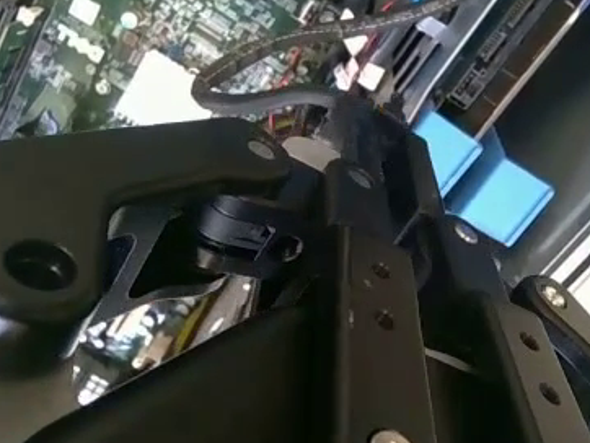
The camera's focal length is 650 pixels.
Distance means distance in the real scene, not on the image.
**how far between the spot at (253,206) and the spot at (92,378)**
distance from the spot at (253,206) to the spot at (92,378) is roughly 36.6 cm

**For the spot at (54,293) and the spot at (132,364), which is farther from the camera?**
As for the spot at (54,293) and the spot at (132,364), the farther away is the spot at (132,364).

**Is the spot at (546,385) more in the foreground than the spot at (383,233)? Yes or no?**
Yes

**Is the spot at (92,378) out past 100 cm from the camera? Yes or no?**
No

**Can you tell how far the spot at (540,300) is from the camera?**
The distance between the lens and the spot at (540,300) is 11.4 cm.

